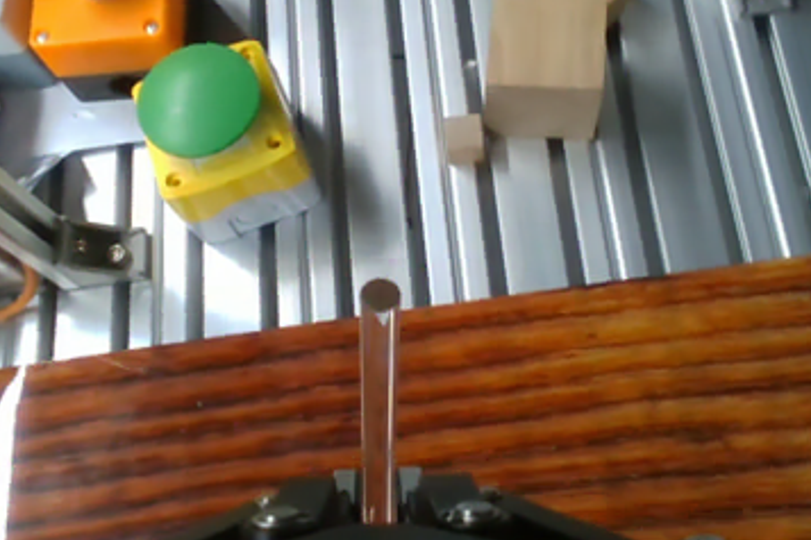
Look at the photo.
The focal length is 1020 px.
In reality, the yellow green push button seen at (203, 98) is 0.056 m wide.
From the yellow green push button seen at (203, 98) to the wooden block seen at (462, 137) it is 0.137 m.
